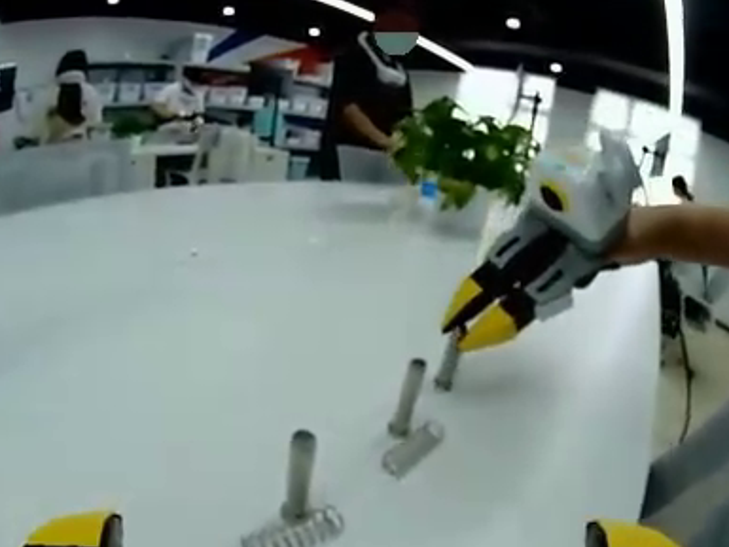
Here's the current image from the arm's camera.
What is the distance between the camera and the spot at x=521, y=248? Roughly is fine.
Answer: 12 inches
i need the depth for the spring at x=290, y=534
Roughly is fine.
Answer: 7 inches
the depth at the spot at x=243, y=61? Roughly is fine.
Answer: 174 inches
How far does the spot at x=142, y=460 lie from the point of view of this shot? Roughly is fine.
Answer: 8 inches
